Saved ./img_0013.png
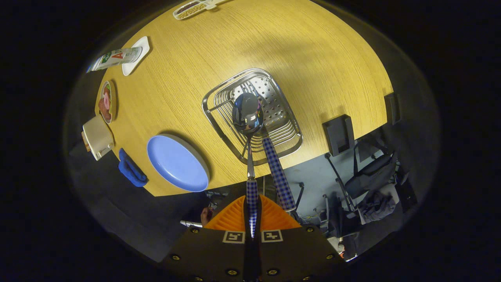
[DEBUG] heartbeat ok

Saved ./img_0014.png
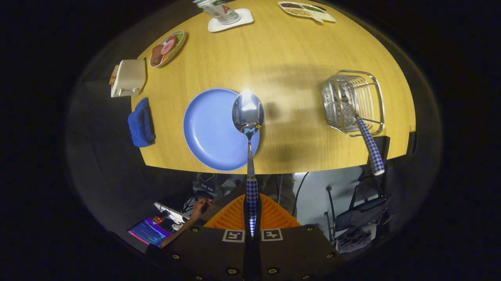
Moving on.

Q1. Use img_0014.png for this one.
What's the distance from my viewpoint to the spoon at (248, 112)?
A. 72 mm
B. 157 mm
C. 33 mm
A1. B. 157 mm

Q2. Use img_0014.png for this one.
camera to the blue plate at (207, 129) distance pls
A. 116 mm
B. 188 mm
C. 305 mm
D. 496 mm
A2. C. 305 mm

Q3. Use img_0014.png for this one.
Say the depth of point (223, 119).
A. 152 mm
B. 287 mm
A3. B. 287 mm

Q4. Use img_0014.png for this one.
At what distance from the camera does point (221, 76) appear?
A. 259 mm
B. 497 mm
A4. A. 259 mm

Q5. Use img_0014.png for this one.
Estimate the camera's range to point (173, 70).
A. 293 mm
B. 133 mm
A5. A. 293 mm

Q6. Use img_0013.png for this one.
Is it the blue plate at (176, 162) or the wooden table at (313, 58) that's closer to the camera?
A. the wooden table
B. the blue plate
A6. A. the wooden table

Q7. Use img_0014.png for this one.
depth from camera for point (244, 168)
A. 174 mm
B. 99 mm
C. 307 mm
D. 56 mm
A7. C. 307 mm

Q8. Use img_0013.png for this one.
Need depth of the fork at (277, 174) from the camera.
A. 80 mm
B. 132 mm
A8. B. 132 mm

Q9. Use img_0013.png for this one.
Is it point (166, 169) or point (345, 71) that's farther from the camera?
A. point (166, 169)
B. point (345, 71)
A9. A. point (166, 169)

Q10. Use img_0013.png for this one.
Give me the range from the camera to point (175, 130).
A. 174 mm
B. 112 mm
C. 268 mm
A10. C. 268 mm

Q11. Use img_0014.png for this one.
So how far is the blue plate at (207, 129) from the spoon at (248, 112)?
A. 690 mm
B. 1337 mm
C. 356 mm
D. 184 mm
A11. D. 184 mm

